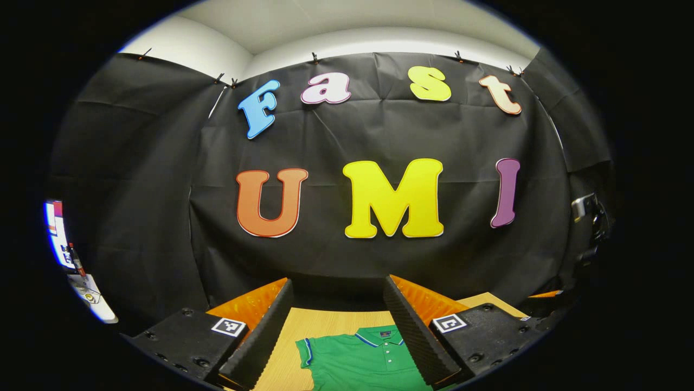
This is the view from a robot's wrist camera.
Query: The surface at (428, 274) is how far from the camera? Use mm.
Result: 498 millimeters.
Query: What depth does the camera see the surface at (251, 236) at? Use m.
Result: 0.531 meters.
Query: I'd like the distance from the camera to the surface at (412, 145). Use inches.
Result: 19.9 inches.
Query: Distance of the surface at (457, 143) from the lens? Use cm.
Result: 49.2 centimeters.
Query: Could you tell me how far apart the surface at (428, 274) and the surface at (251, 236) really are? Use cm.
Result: 63.3 centimeters.
